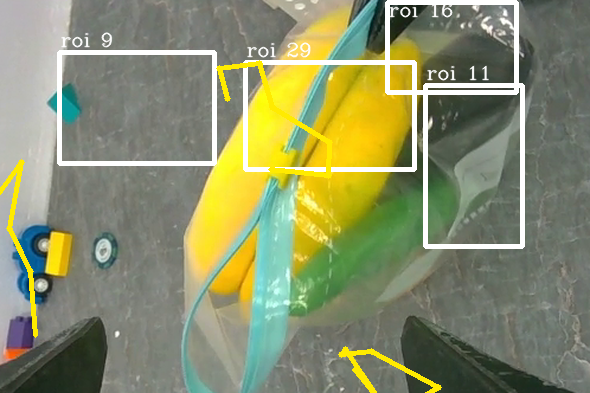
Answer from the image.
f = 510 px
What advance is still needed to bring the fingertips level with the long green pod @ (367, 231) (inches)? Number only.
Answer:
2.4
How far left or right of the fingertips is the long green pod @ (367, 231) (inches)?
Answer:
1.8 right
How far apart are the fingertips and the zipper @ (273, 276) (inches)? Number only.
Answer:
1.4
